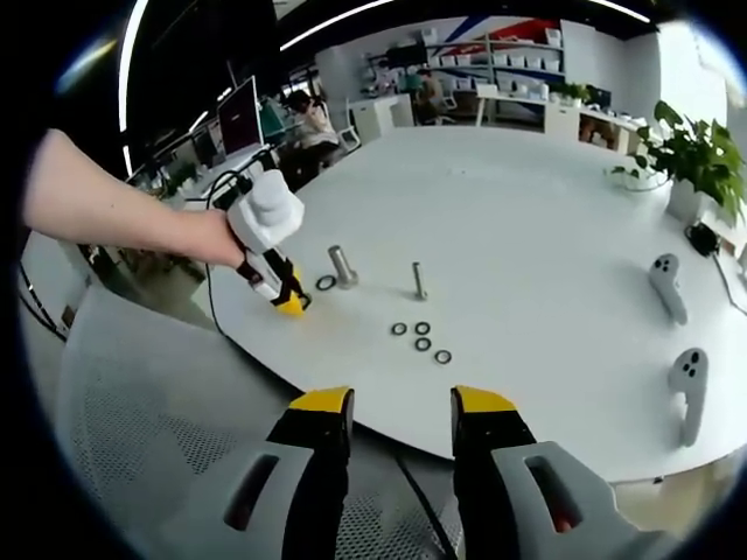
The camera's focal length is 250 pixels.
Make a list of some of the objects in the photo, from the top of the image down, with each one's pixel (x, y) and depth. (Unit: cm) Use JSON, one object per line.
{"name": "white office chair", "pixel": [449, 102], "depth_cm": 367.7}
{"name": "computer monitor", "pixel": [238, 113], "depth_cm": 56.1}
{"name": "white cabinet", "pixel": [374, 119], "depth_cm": 296.7}
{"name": "white cabinet", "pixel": [560, 123], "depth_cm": 177.3}
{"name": "white office chair", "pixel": [348, 137], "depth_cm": 216.3}
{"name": "thin metal bolt", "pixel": [347, 279], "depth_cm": 35.9}

